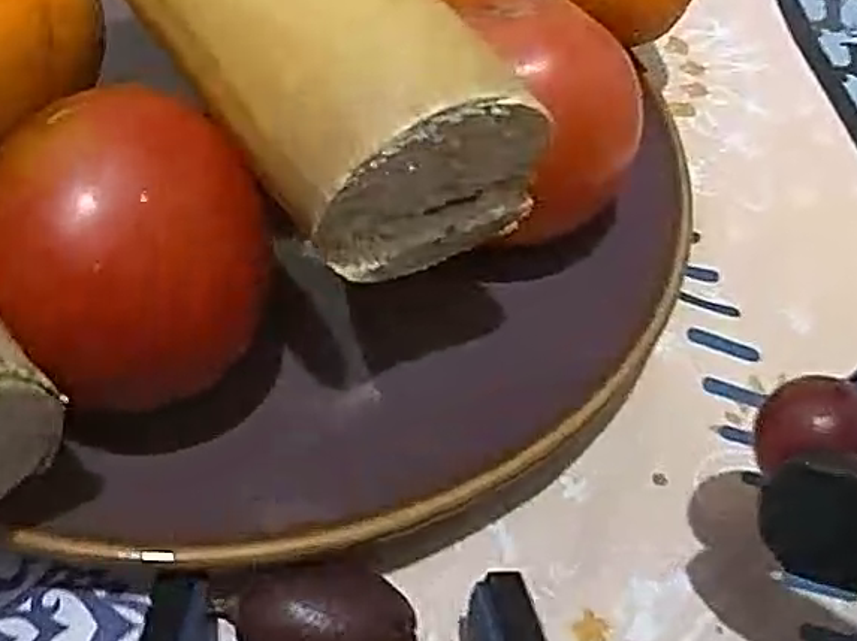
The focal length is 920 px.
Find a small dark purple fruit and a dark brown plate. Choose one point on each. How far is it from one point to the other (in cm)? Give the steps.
Small dark purple fruit: at (314, 628), depth ≈ 11.9 cm
Dark brown plate: at (373, 411), depth ≈ 14.5 cm
Difference in the image plane ≈ 2.9 cm
Depth difference = 14.5 - 11.9 = 2.6 cm
Total distance = √(difference in the image plane² + depth difference²) = √(2.9² + 2.6²) = 3.9 cm
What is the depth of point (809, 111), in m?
0.20
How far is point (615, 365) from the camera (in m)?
0.14
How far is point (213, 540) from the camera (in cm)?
11.9
